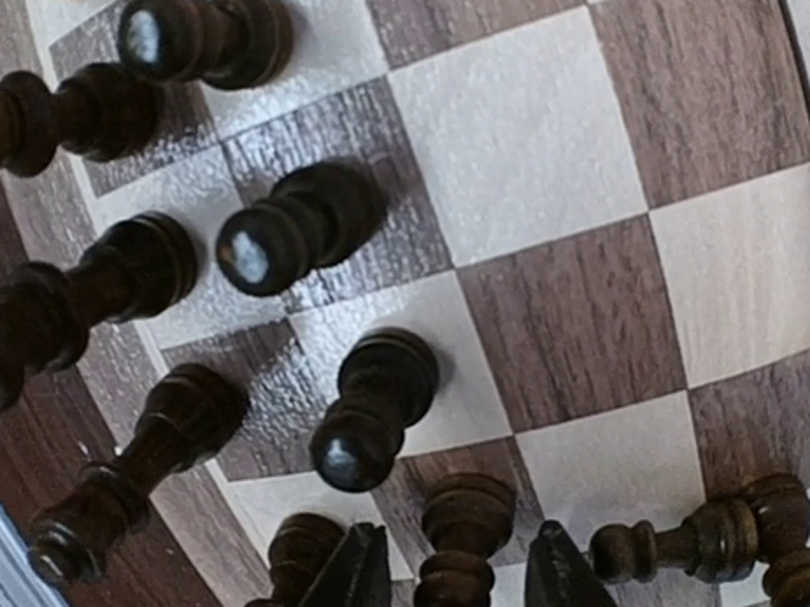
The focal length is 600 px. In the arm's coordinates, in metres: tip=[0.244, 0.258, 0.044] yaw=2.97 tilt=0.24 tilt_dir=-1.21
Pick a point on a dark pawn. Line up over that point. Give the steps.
Dark pawn: at (390, 374)
Spot straight below the gripper: (457, 547)
Offset right in the image: about -0.009 m
Offset up in the image: about 0.035 m
Image right, in the arm's axes = (cos(yaw), sin(yaw)) = (cos(2.97), sin(2.97)) = (-0.985, 0.171)
Image up, in the arm's axes = (-sin(yaw), cos(yaw)) = (-0.171, -0.985)
Move = offset right * image right + offset up * image up = -0.009 * (-0.985, 0.171) + 0.035 * (-0.171, -0.985) = (0.003, -0.036) m
New position = tip + move = (0.244, 0.258) + (0.003, -0.036) = (0.247, 0.222) m
Length of the move = sqrt(0.003^2 + (-0.036)^2) = 0.036 m
Already lined up (within 0.02 m)? 0.036 >= 0.02, so no
